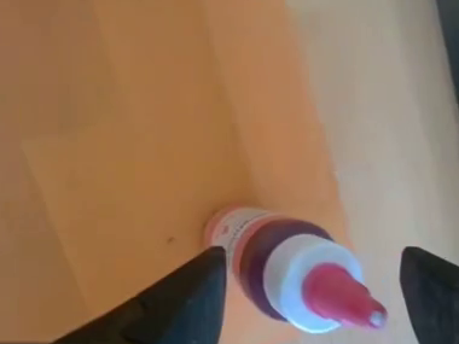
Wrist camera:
The separation between the fingertips and the red food coloring bottle at (289, 275) measures 9 millimeters.
Depth aside, aligning with the orange tray at (29, 109) needs a move of 114 millimeters to the left and 35 millimeters up.
The forward distance from the fingertips along the approach axis to the orange tray at (29, 109) is 76 millimeters.
